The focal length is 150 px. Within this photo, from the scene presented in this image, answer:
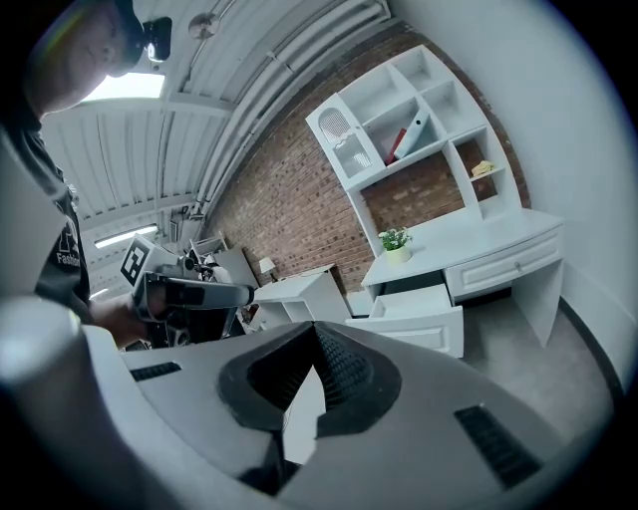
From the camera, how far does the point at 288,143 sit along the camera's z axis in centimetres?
140.0

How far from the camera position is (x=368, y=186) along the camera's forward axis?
115.1 centimetres

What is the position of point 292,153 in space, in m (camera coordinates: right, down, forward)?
(-0.245, -1.007, 1.418)

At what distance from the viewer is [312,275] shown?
147.1 centimetres

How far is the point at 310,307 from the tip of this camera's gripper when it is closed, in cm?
113.3

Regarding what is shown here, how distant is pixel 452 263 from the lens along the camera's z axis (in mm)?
476

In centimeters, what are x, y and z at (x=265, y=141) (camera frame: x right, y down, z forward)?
(-60.6, -130.3, 154.3)

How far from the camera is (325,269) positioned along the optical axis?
58.49 inches

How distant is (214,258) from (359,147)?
227.9 centimetres

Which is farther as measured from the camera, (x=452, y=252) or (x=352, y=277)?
(x=352, y=277)

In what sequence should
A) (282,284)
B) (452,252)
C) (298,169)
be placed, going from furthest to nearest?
1. (282,284)
2. (298,169)
3. (452,252)

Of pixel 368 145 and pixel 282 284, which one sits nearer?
pixel 368 145

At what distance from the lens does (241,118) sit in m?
1.238

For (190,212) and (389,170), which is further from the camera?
(190,212)

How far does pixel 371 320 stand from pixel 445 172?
1135 millimetres

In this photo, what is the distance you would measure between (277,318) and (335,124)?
79.67 inches

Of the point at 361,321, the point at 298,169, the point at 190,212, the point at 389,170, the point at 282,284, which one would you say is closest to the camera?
the point at 361,321

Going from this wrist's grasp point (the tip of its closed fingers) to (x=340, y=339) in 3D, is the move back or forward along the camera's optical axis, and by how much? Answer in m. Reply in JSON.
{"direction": "back", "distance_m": 0.022}

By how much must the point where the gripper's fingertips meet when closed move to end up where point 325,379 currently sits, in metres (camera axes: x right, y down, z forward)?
(0.014, 0.043, -0.015)

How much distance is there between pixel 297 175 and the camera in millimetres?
1471

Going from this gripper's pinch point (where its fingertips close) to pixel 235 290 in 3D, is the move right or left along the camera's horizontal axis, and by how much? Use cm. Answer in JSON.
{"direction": "left", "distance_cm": 8.4}

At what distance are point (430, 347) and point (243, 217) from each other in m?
2.485

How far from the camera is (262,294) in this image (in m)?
1.604

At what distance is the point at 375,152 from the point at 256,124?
56.42 inches

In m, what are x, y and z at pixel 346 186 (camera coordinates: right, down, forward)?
(0.201, -0.418, 0.945)

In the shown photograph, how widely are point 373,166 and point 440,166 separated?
551 millimetres

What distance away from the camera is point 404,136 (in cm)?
66.9
